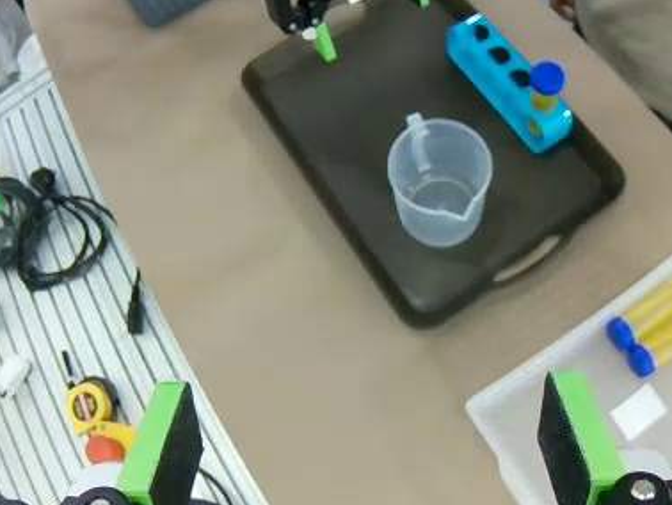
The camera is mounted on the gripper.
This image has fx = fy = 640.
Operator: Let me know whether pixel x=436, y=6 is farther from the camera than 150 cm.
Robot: Nope.
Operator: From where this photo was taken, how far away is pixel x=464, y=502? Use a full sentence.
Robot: Pixel x=464, y=502 has a depth from the camera of 58.9 cm.
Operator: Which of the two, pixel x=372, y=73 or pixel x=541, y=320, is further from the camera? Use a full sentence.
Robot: Of pixel x=372, y=73 and pixel x=541, y=320, the one farther from the camera is pixel x=372, y=73.
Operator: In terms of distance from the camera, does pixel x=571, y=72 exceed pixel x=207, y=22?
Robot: Nope.
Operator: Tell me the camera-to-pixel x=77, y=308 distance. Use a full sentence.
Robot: From where the picture was taken, pixel x=77, y=308 is about 87.4 cm away.
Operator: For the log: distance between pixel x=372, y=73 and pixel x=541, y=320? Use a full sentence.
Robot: As the crow flies, pixel x=372, y=73 to pixel x=541, y=320 is 35.0 cm.
